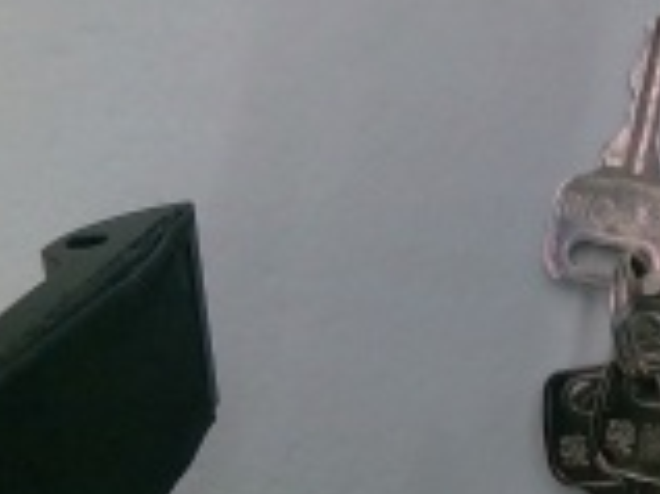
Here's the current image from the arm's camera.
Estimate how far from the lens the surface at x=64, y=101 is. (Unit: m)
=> 0.183 metres.
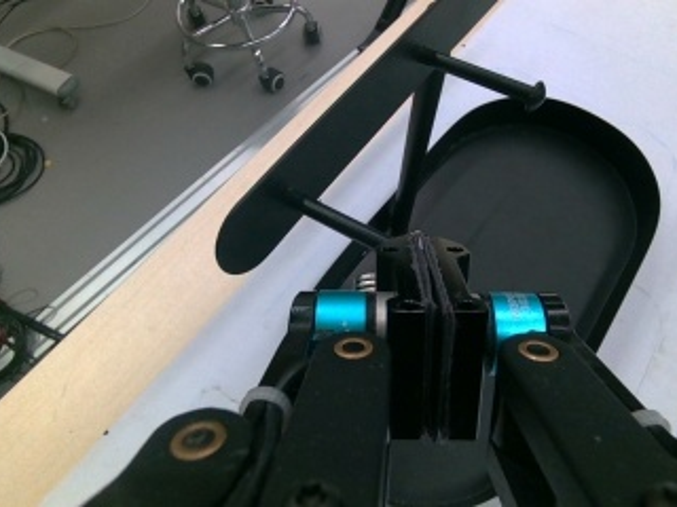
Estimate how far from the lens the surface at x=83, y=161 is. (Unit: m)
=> 1.257 metres.
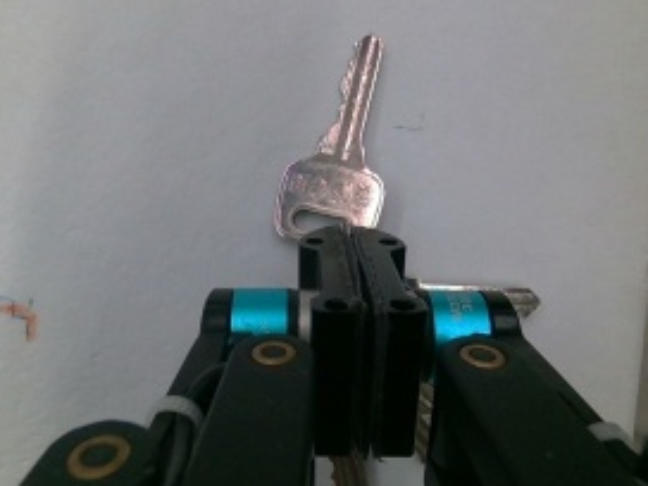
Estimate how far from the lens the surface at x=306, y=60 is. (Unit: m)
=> 0.124 metres.
